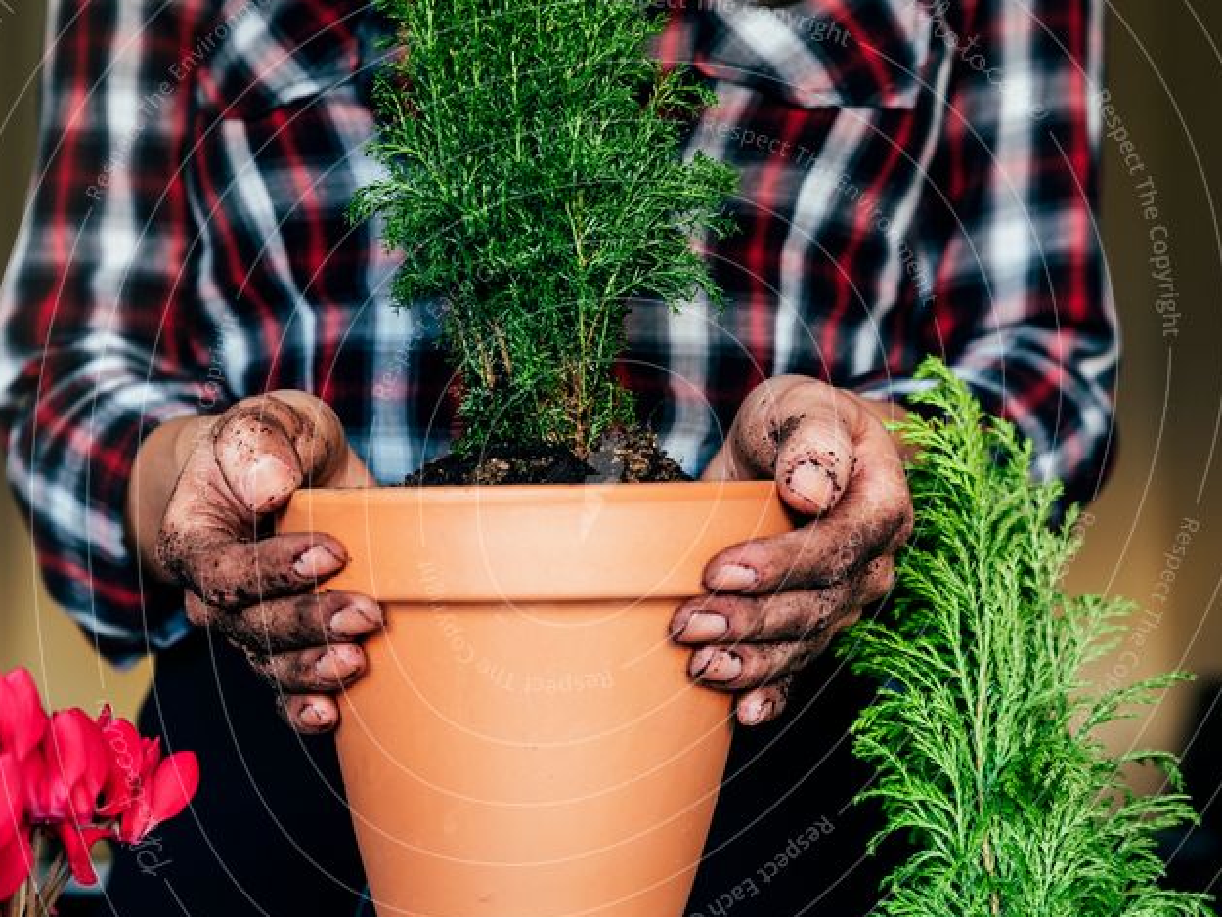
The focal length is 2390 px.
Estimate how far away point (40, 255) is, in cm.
117.0
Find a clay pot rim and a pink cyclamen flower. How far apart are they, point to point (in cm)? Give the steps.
Clay pot rim: pixel (534, 538), depth ≈ 79.4 cm
Pink cyclamen flower: pixel (69, 783), depth ≈ 76.3 cm
Gap in the image plane ≈ 16.7 cm
Depth gap = 79.4 - 76.3 = 3.1 cm
Total distance = √(gap in the image plane² + depth gap²) = √(16.7² + 3.1²) = 17.0 cm
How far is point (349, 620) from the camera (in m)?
0.811
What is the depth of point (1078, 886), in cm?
87.6
